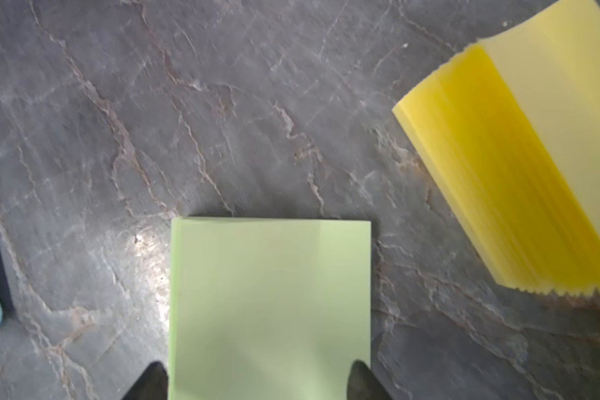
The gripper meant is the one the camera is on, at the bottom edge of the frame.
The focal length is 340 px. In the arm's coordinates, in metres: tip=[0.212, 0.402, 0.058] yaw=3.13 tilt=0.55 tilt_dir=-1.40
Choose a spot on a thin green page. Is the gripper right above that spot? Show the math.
Thin green page: pixel (235, 362)
Going straight down, the gripper lands at: (263, 348)
Offset right in the picture ≈ -0.010 m
Offset up in the picture ≈ -0.003 m
Picture right, in the arm's axes = (cos(yaw), sin(yaw)) = (cos(3.13), sin(3.13)) = (-1.000, 0.012)
Picture up, in the arm's axes = (-sin(yaw), cos(yaw)) = (-0.012, -1.000)
Move = offset right * picture right + offset up * picture up = -0.010 * (-1.000, 0.012) + (-0.003) * (-0.012, -1.000) = (0.010, 0.003) m
Target = tip + move = (0.212, 0.402) + (0.010, 0.003) = (0.222, 0.405) m
Length of the move = sqrt(0.010^2 + 0.003^2) = 0.010 m
Lined up (within 0.02 m)? 0.010 < 0.02, so yes
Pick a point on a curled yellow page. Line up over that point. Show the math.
Curled yellow page: pixel (566, 95)
Going straight down, the gripper lands at: (263, 348)
Offset right in the picture ≈ 0.109 m
Offset up in the picture ≈ 0.086 m
Picture right, in the arm's axes = (cos(yaw), sin(yaw)) = (cos(3.13), sin(3.13)) = (-1.000, 0.012)
Picture up, in the arm's axes = (-sin(yaw), cos(yaw)) = (-0.012, -1.000)
Move = offset right * picture right + offset up * picture up = 0.109 * (-1.000, 0.012) + 0.086 * (-0.012, -1.000) = (-0.110, -0.085) m
Target = tip + move = (0.212, 0.402) + (-0.110, -0.085) = (0.102, 0.317) m
Length of the move = sqrt((-0.110)^2 + (-0.085)^2) = 0.139 m
Lined up already (within 0.02 m)? 0.139 >= 0.02, so no
